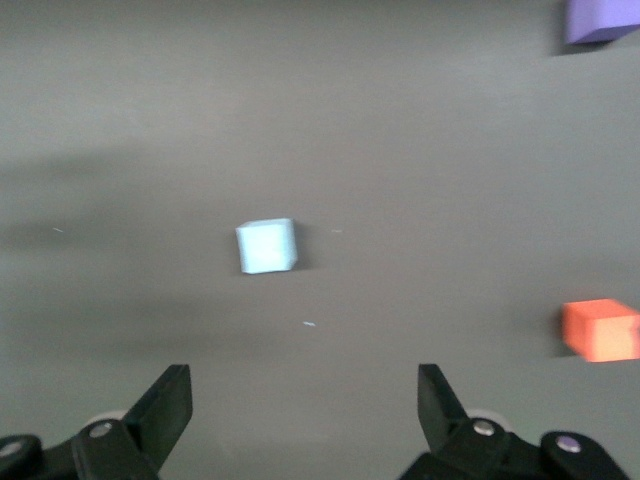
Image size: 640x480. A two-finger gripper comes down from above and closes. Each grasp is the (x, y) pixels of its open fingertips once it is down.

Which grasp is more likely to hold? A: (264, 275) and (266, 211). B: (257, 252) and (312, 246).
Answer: A

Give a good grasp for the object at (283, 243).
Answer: [[242, 245], [297, 242]]

